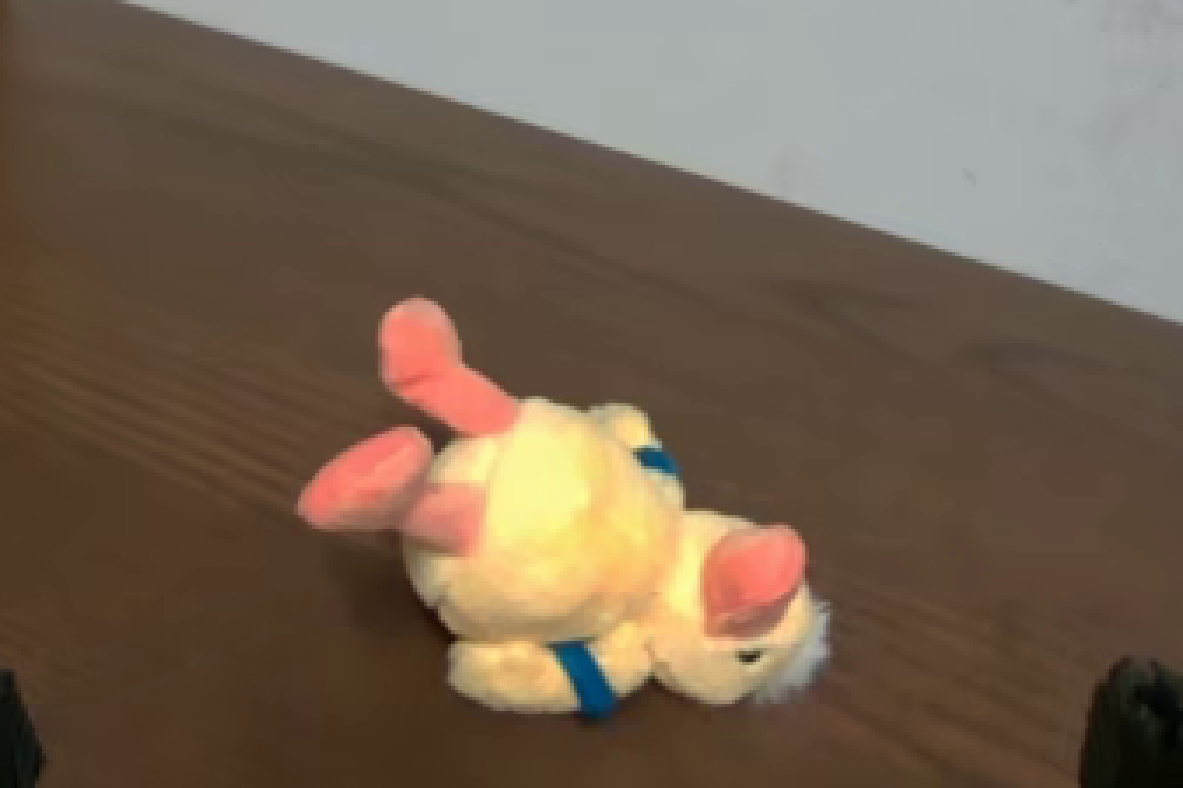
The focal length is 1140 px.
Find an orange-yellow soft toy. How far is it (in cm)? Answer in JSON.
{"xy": [600, 590], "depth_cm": 27.9}
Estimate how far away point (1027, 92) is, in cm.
54.6
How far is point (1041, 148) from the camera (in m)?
0.56
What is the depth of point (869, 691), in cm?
33.0
